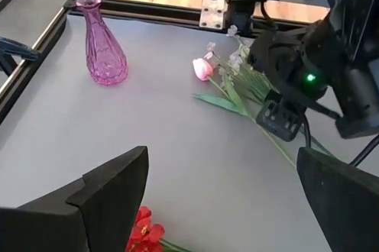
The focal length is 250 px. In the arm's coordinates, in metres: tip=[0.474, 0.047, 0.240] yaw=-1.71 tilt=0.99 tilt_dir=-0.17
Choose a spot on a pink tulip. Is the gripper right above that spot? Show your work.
Pink tulip: at (202, 68)
Where the gripper would land: (203, 250)
Error right in the picture ≈ -0.004 m
Error up in the picture ≈ 0.295 m
Picture right, in the arm's axes = (cos(yaw), sin(yaw)) = (cos(-1.71), sin(-1.71)) = (-0.139, -0.990)
Picture up, in the arm's axes = (-sin(yaw), cos(yaw)) = (0.990, -0.139)
Move = error right · picture right + error up · picture up = -0.004 · (-0.139, -0.990) + 0.295 · (0.990, -0.139) = (0.293, -0.037) m
New position = tip + move = (0.474, 0.047) + (0.293, -0.037) = (0.767, 0.010) m
Length of the move = √(0.293² + (-0.037)²) = 0.295 m
Lined up (within 0.02 m)? 0.295 ≥ 0.02, so no
